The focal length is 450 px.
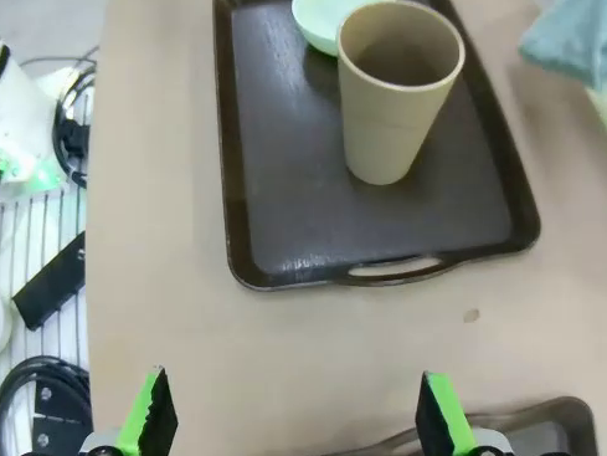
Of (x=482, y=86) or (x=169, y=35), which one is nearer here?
(x=482, y=86)

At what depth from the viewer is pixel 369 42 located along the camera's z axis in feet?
1.041

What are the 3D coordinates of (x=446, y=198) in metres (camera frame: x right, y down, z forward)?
(0.134, -0.029, 0.408)

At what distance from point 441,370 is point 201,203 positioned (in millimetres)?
268

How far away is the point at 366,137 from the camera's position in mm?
340

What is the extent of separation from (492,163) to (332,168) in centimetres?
16.0

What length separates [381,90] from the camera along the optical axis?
271 mm

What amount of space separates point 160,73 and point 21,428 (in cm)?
50.0

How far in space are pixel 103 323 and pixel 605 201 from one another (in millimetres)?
522

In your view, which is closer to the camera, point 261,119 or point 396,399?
point 396,399

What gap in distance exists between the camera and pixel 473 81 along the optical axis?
445 millimetres

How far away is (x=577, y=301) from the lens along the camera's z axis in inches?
14.51

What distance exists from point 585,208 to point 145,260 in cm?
44.2

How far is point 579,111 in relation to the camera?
44.3 cm

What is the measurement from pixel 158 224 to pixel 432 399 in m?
0.352

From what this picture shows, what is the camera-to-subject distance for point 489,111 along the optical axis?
42.9 centimetres

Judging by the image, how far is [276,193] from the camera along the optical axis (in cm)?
41.7

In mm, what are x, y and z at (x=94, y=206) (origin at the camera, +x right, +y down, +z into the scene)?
(-216, -24, 435)

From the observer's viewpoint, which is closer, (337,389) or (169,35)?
(337,389)

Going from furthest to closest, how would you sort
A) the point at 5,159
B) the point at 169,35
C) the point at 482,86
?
the point at 5,159
the point at 169,35
the point at 482,86

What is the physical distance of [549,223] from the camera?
39.7cm

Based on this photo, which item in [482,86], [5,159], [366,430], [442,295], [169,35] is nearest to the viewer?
[366,430]

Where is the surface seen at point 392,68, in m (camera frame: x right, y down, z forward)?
(0.072, -0.127, 0.341)
